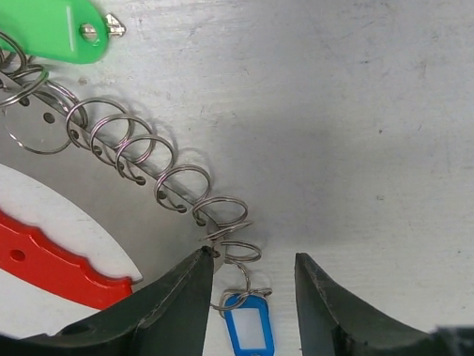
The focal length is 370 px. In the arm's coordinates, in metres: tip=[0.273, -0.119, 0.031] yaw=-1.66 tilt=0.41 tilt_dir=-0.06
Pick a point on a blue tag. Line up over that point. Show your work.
Blue tag: at (248, 327)
Going straight down, the gripper lands at: (253, 235)
Error right in the picture: about -0.003 m
Error up in the picture: about -0.054 m
Picture right, in the arm's axes = (cos(yaw), sin(yaw)) = (cos(-1.66), sin(-1.66)) = (-0.089, -0.996)
Picture up, in the arm's axes = (-sin(yaw), cos(yaw)) = (0.996, -0.089)
Move = error right * picture right + error up * picture up = -0.003 * (-0.089, -0.996) + (-0.054) * (0.996, -0.089) = (-0.054, 0.008) m
New position = tip + move = (0.273, -0.119) + (-0.054, 0.008) = (0.219, -0.111) m
Length of the move = sqrt((-0.054)^2 + 0.008^2) = 0.055 m
Lined up to begin with (within 0.02 m)? 0.055 >= 0.02, so no
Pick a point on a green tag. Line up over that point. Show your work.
Green tag: at (45, 22)
Going straight down, the gripper lands at: (253, 235)
Error right in the picture: about -0.068 m
Error up in the picture: about 0.085 m
Picture right, in the arm's axes = (cos(yaw), sin(yaw)) = (cos(-1.66), sin(-1.66)) = (-0.089, -0.996)
Picture up, in the arm's axes = (-sin(yaw), cos(yaw)) = (0.996, -0.089)
Move = error right * picture right + error up * picture up = -0.068 * (-0.089, -0.996) + 0.085 * (0.996, -0.089) = (0.091, 0.060) m
New position = tip + move = (0.273, -0.119) + (0.091, 0.060) = (0.364, -0.059) m
Length of the move = sqrt(0.091^2 + 0.060^2) = 0.109 m
Lined up to begin with (within 0.02 m)? 0.109 >= 0.02, so no
